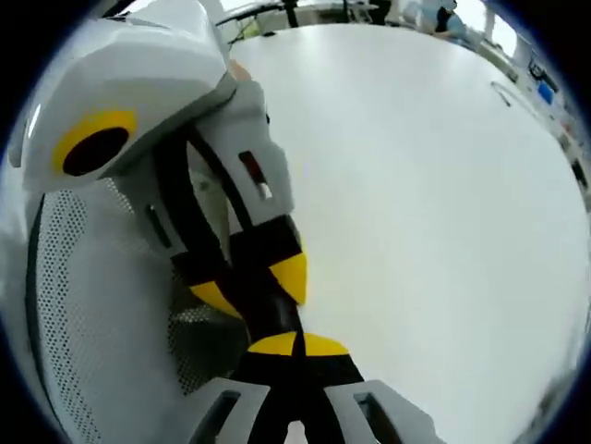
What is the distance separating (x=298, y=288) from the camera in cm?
10.5

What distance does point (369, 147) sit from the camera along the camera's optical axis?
16.5 cm

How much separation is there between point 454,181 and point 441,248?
7.5 centimetres

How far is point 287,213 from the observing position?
3.23 inches

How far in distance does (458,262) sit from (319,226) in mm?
126

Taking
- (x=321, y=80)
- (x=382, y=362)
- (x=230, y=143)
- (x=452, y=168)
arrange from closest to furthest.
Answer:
(x=230, y=143), (x=382, y=362), (x=452, y=168), (x=321, y=80)

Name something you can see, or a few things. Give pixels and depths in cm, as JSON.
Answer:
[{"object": "white table", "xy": [416, 186], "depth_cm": 14.7}, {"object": "dark remote", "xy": [263, 309], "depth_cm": 10.9}]

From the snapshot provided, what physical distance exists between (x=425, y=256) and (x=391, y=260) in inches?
1.22

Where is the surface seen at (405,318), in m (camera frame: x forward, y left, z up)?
(0.122, -0.082, -0.060)

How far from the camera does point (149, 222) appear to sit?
77 millimetres

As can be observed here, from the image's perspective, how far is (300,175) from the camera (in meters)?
0.17

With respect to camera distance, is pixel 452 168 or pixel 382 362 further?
pixel 452 168

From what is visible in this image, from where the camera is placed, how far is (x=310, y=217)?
0.15 m

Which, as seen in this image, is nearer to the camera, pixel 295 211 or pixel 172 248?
pixel 172 248

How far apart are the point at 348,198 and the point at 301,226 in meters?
0.04

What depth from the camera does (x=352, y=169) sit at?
6.34 inches

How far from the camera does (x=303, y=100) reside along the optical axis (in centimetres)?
19.8

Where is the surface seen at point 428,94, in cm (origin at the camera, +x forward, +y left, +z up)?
(17.7, -19.3, 21.0)
